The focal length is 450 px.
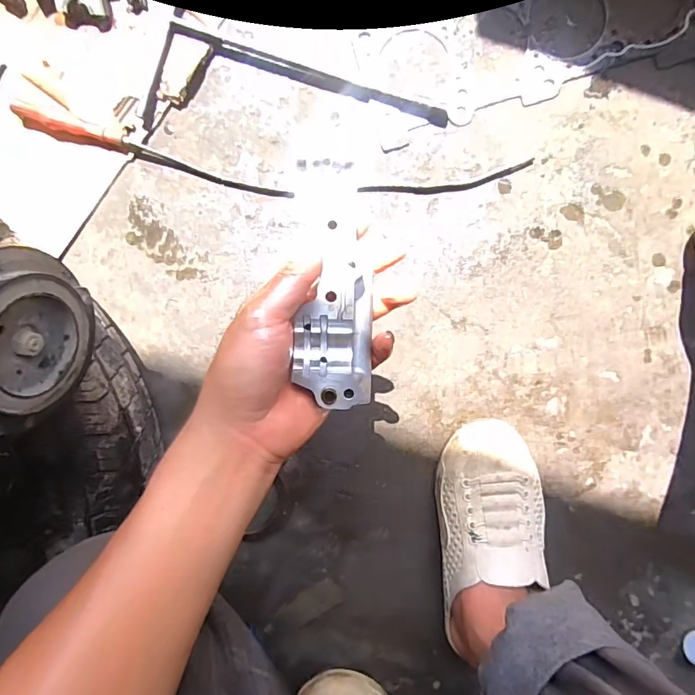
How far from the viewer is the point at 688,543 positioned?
0.495 m

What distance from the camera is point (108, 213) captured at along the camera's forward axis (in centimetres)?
48.1

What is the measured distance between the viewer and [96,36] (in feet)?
1.522

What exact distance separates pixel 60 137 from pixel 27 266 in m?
0.310

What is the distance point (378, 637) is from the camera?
51.0cm

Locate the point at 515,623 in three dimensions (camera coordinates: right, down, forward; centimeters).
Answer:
(11.1, 18.3, 29.9)

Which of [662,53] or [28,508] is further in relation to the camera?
[662,53]

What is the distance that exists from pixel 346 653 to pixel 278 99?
2.005 ft

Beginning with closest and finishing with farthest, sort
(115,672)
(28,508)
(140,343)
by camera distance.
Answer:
(115,672)
(28,508)
(140,343)

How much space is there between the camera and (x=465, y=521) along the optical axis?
0.439 m

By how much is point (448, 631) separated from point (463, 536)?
0.117 m

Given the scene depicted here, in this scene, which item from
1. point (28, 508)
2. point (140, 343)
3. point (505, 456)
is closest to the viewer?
point (28, 508)

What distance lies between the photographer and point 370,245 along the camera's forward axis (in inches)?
18.46

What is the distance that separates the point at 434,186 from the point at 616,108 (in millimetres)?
198

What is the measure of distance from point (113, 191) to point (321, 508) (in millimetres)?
408

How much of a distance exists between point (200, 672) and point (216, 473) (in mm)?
141

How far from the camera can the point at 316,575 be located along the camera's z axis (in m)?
0.504

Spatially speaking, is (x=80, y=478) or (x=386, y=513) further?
(x=386, y=513)

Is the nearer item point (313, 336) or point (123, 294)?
point (313, 336)

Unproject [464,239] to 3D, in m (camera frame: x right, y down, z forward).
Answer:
(0.121, -0.112, 0.467)

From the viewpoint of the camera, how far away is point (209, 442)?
0.245 meters

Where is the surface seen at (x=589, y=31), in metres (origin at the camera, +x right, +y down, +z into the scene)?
(0.244, -0.317, 0.452)

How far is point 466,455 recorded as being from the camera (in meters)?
0.438
